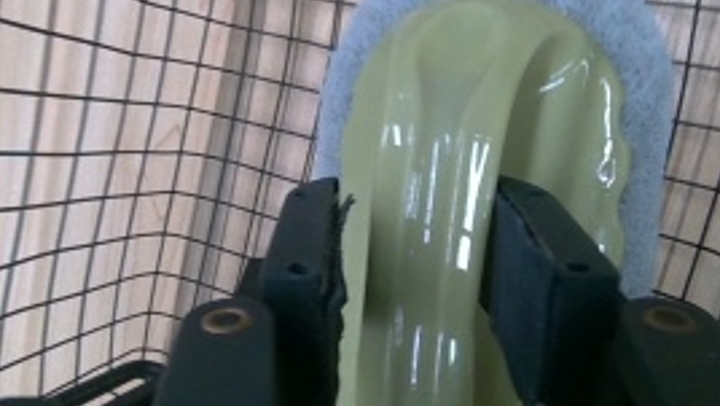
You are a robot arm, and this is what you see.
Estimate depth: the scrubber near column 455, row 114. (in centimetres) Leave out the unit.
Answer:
8.8
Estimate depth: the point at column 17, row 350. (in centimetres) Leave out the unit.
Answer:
21.9
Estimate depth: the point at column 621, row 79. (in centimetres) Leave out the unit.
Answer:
10.0
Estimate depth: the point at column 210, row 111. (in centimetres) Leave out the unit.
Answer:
17.9
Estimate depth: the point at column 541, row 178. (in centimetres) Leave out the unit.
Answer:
9.9
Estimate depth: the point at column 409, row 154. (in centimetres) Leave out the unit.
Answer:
8.8
